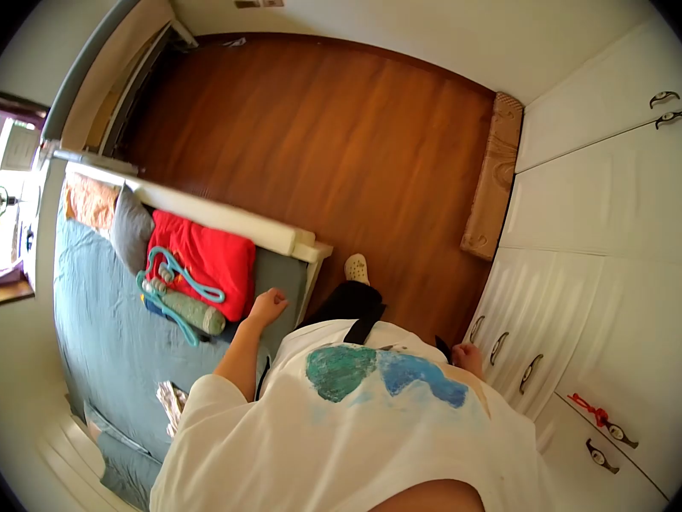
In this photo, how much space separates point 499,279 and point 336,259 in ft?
2.52

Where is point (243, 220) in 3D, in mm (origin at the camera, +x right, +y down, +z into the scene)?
(-311, -114, 797)

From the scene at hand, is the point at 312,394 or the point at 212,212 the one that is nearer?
the point at 312,394

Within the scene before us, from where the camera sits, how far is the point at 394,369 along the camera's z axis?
25.6 centimetres

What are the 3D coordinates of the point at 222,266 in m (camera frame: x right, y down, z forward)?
(-0.358, 0.029, 0.733)

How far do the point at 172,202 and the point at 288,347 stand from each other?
2.363ft

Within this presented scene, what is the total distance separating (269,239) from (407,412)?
2.195 feet

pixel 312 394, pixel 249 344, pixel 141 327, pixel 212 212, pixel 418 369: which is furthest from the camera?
pixel 141 327

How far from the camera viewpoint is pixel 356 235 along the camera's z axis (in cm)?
123.4

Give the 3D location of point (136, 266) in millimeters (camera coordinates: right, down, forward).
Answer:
(-787, 31, 782)

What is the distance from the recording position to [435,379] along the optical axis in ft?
0.84

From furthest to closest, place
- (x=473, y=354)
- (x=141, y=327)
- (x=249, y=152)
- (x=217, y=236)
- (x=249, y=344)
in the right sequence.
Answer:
1. (x=249, y=152)
2. (x=141, y=327)
3. (x=217, y=236)
4. (x=473, y=354)
5. (x=249, y=344)

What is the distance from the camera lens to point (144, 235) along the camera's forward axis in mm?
727

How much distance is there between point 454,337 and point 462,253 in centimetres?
42.4

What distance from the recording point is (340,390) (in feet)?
0.72

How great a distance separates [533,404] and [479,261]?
805 millimetres

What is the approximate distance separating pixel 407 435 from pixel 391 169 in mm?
1215

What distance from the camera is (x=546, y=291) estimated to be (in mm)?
662

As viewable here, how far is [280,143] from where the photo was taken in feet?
4.11

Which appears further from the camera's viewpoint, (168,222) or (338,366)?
(168,222)

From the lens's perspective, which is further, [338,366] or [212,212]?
[212,212]

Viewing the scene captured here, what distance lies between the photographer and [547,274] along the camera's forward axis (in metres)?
0.69

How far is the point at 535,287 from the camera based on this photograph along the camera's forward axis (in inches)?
28.84
